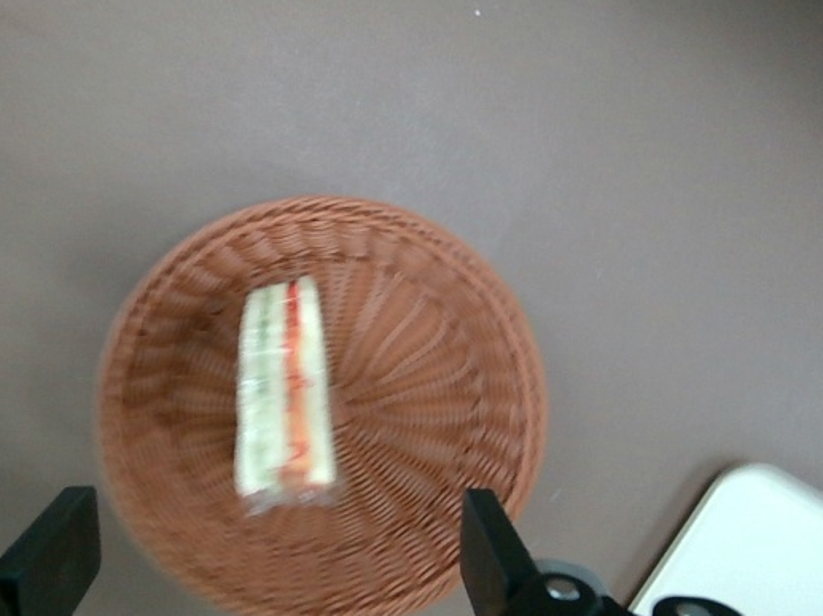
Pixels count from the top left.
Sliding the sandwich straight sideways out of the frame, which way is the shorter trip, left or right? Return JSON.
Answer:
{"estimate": "left"}
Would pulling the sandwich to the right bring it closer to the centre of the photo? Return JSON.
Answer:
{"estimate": "yes"}
